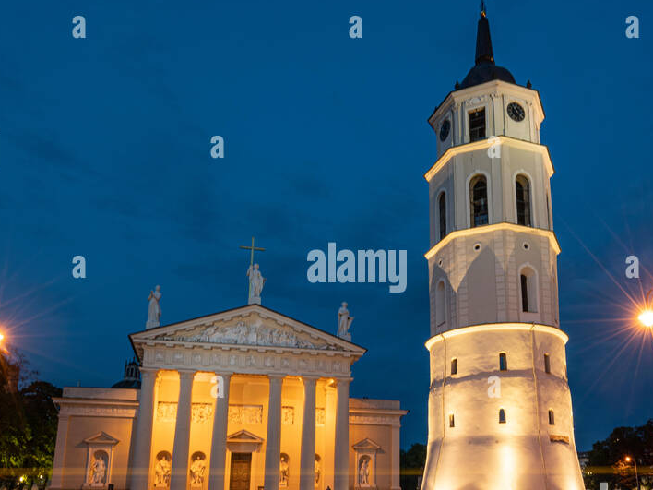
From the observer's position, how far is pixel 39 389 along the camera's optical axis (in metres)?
69.2

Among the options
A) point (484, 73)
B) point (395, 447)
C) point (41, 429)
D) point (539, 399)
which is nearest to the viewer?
point (539, 399)

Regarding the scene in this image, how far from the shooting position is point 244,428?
48130 mm

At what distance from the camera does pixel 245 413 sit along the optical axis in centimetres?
4924

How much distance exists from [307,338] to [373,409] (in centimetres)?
1132

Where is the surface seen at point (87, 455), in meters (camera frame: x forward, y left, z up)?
(48.05, 18.54, -16.40)

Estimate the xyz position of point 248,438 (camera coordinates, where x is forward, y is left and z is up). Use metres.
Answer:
(47.69, 6.04, -15.12)

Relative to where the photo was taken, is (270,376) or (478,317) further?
(270,376)

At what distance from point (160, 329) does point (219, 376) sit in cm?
527

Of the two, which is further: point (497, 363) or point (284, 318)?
point (284, 318)

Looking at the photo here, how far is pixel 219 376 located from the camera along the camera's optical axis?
148ft

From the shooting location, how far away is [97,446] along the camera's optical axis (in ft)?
159

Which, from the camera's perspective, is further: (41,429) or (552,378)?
(41,429)

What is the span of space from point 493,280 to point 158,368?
24103 millimetres

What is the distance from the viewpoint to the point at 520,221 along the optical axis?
40.0 meters

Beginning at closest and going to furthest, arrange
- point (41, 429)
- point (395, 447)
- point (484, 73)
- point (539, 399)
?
point (539, 399) → point (484, 73) → point (395, 447) → point (41, 429)

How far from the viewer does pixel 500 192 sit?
39582 mm

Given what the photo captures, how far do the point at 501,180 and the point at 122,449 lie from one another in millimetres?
35245

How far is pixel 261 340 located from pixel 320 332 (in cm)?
446

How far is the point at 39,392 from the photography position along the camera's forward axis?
68971 mm

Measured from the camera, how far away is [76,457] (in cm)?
4789

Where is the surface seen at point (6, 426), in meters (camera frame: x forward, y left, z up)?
(50.95, 25.95, -14.89)

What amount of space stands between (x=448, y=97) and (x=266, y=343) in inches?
862
